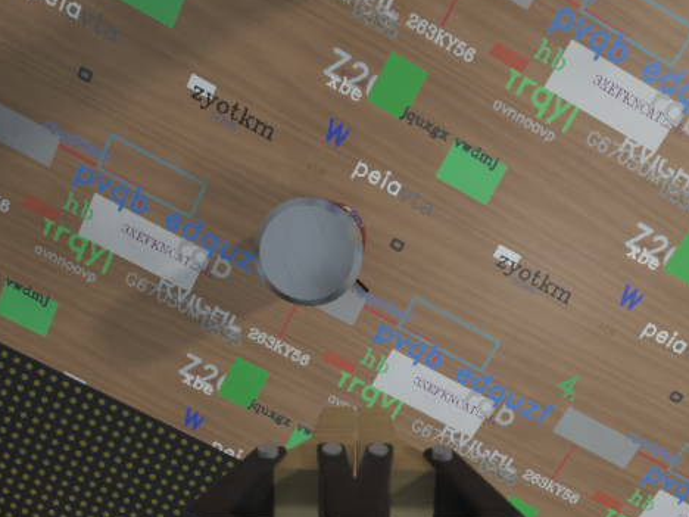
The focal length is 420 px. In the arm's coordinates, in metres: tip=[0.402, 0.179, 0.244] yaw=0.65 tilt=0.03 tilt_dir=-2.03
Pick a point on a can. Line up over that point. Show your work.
Can: pixel (309, 251)
Where the gripper would land: (365, 298)
Offset right in the image ≈ -0.025 m
Offset up in the image ≈ 0.050 m
Image right, in the arm's axes = (cos(yaw), sin(yaw)) = (cos(0.65), sin(0.65)) = (0.796, 0.605)
Image up, in the arm's axes = (-sin(yaw), cos(yaw)) = (-0.605, 0.796)
Move = offset right × image right + offset up × image up = -0.025 × (0.796, 0.605) + 0.050 × (-0.605, 0.796) = (-0.050, 0.025) m
New position = tip + move = (0.402, 0.179) + (-0.050, 0.025) = (0.352, 0.204) m
Length of the move = √((-0.050)² + 0.025²) = 0.056 m
Already lined up (within 0.02 m)? 0.056 ≥ 0.02, so no
